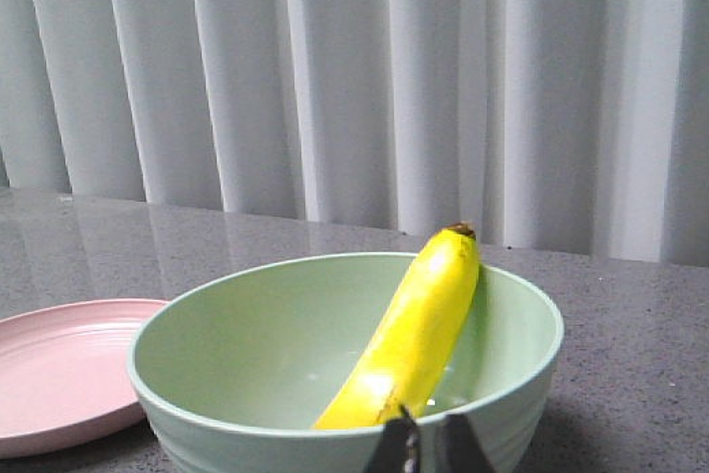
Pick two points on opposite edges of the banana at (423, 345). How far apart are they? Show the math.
Physical size ~ 4.1 cm
Edges: (381, 320), (448, 360)
Size in the image = sqrt((448 - 381)**2 + (360 - 320)**2) = 78 px
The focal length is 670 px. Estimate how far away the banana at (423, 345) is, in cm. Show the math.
Depth = focal length * physical size / size in the image = 670 * 4.1 / 78 = 35.2 cm
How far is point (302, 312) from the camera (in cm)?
39.7
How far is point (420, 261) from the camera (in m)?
0.365
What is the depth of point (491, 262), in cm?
68.3
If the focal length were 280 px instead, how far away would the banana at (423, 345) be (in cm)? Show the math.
Depth = focal length * physical size / size in the image = 280 * 4.1 / 78 = 14.7 cm
